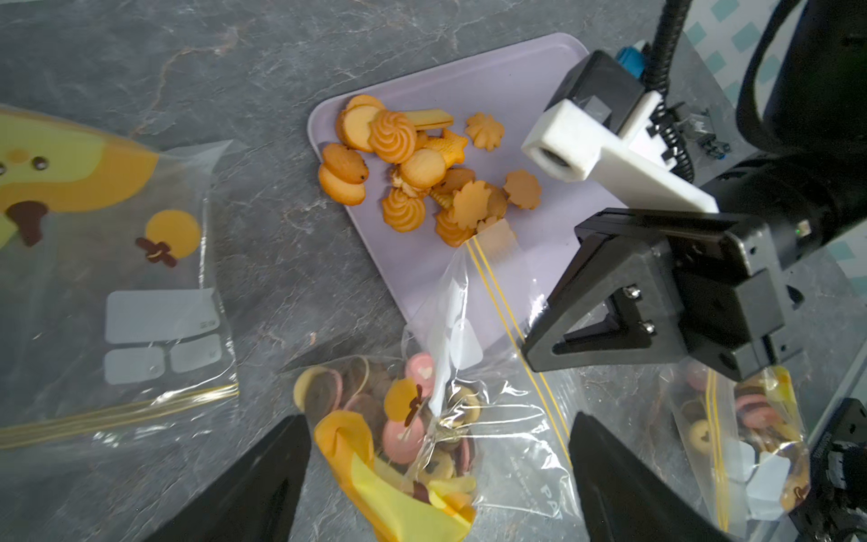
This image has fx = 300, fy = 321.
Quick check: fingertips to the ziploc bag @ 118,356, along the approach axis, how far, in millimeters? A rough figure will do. 72 millimeters
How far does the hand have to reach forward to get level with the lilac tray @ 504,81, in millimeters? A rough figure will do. 355 millimeters
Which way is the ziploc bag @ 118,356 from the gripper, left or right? left
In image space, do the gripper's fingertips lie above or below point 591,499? above
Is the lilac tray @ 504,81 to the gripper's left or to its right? right
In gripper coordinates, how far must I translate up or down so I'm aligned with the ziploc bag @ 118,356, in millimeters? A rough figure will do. down by 37 millimeters
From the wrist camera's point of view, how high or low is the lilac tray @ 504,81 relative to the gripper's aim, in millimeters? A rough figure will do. up by 105 millimeters
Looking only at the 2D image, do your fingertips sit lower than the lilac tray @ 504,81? yes
